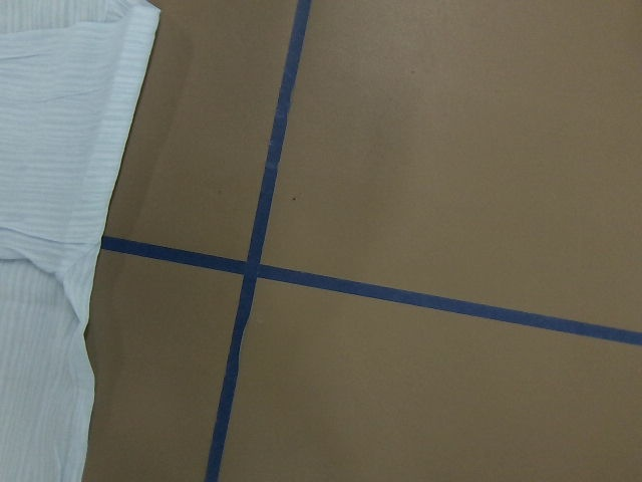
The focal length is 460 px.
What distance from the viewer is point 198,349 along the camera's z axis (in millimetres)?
339

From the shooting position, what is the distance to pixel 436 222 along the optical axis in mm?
348

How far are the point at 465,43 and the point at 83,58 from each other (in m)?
0.28

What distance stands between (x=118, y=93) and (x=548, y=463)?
0.42 metres

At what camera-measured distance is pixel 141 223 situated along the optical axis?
0.34m

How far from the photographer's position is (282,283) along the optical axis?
34.2 centimetres

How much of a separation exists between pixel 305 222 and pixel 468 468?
222mm

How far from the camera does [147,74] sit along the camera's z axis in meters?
0.34

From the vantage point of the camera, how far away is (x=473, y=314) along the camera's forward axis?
34.9cm

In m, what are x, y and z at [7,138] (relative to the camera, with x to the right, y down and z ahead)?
(-0.225, -0.073, 0.331)

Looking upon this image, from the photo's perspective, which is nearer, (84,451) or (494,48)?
(84,451)

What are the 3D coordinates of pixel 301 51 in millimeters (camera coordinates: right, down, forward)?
(-15, -139, 344)

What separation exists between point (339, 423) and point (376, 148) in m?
0.21

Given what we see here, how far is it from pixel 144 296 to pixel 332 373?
0.486ft

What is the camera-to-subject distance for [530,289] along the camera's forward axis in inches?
13.84

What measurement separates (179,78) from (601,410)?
0.41 m

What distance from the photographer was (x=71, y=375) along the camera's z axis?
329 millimetres

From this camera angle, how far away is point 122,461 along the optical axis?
335 millimetres

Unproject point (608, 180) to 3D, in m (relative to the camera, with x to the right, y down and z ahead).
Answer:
(0.219, -0.045, 0.355)
